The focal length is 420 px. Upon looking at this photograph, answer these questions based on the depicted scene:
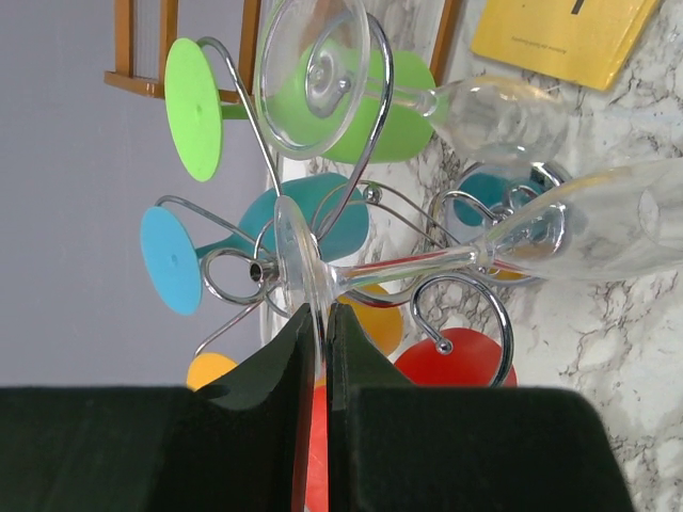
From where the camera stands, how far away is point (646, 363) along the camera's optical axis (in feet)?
1.294

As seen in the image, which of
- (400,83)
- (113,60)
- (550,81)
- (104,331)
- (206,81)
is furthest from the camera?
(104,331)

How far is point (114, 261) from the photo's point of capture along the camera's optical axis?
58.9 cm

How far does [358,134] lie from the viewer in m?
0.283

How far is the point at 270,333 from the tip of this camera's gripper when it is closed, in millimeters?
684

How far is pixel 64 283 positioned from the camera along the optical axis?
1.799ft

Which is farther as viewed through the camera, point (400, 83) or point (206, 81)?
point (400, 83)

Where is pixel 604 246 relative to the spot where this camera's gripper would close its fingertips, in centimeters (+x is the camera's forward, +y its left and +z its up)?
(4.4, -12.8, 2.5)

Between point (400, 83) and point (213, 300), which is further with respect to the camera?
point (213, 300)

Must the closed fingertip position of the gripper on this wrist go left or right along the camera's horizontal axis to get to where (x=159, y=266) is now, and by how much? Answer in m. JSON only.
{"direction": "left", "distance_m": 0.123}

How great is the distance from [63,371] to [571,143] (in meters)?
0.693

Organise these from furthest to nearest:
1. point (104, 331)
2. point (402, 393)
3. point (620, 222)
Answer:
point (104, 331), point (620, 222), point (402, 393)

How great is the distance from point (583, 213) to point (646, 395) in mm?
313

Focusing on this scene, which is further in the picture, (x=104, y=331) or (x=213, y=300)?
(x=213, y=300)

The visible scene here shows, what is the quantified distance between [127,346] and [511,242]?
0.621 meters

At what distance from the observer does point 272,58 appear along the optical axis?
7.13 inches

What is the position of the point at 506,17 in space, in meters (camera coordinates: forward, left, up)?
(0.417, -0.162, 0.246)

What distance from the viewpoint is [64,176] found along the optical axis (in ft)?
1.690

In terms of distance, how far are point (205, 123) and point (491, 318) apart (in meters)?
0.390

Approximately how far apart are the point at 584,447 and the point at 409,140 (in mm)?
299

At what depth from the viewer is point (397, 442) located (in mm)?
31

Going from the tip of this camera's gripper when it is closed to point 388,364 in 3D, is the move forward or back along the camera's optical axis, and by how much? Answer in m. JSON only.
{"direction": "back", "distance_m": 0.059}

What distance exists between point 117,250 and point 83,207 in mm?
75

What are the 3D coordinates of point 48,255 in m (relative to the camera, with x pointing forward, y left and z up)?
(0.526, 0.377, 0.008)

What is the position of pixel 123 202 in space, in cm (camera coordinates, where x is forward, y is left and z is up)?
(57.5, 30.8, 8.2)

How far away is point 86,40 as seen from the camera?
19.42 inches

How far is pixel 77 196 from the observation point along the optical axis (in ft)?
1.744
